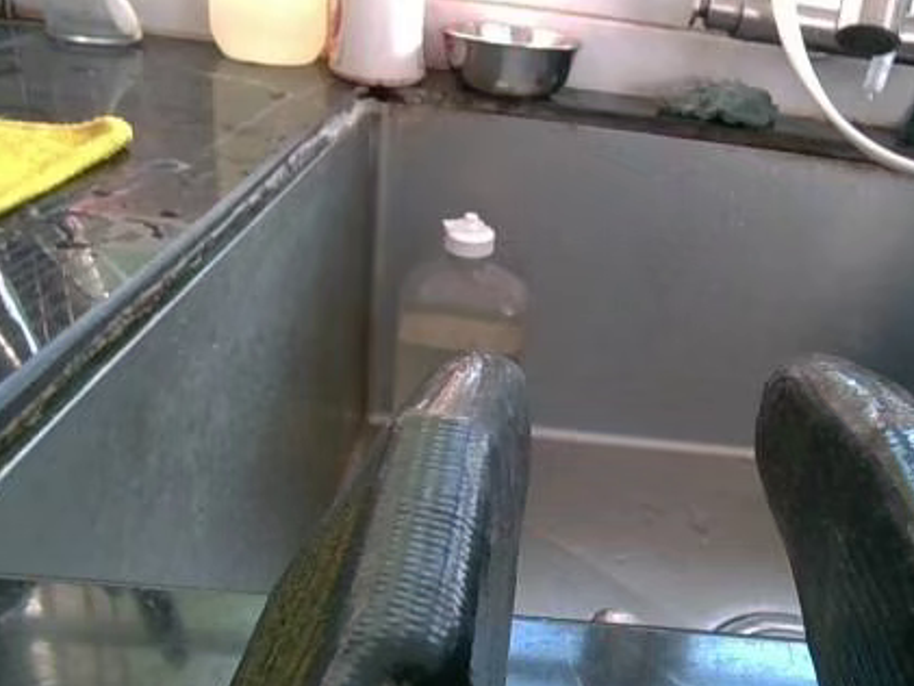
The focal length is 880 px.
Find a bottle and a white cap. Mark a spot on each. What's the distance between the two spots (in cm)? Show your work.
Bottle: pixel (463, 302), depth: about 50.4 cm
White cap: pixel (470, 237), depth: about 48.9 cm
Difference across the image: about 3.6 cm
Depth difference = 50.4 - 48.9 = 1.5 cm
Total distance = sqrt(difference across the image^2 + depth difference^2) = sqrt(3.6^2 + 1.5^2) = 3.9 cm
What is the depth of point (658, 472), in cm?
58.8
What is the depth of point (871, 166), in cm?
52.5
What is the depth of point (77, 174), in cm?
30.0
